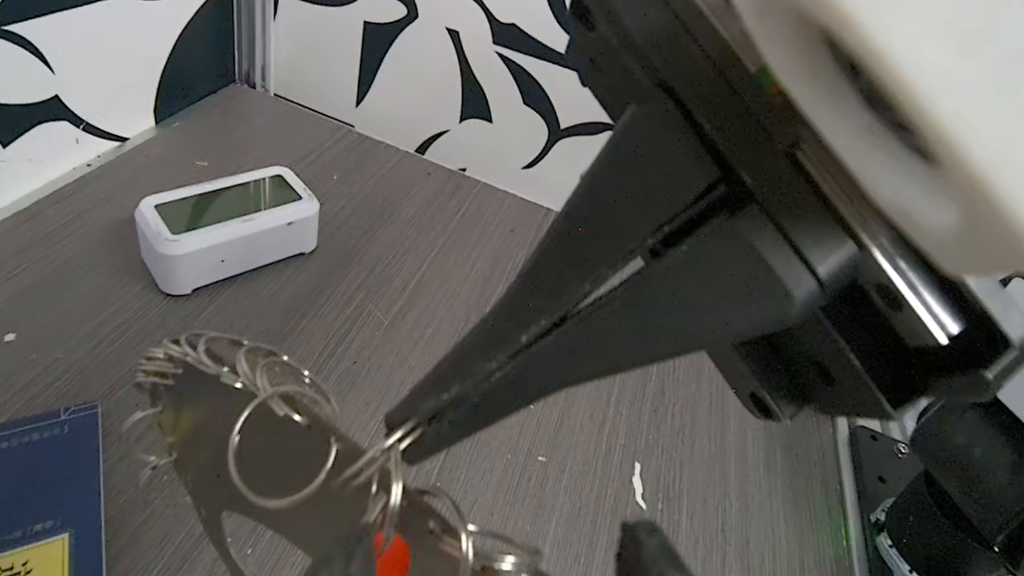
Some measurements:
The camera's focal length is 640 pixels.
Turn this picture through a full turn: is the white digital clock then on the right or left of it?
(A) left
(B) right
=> (A) left
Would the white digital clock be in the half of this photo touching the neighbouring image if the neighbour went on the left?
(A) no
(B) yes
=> (B) yes
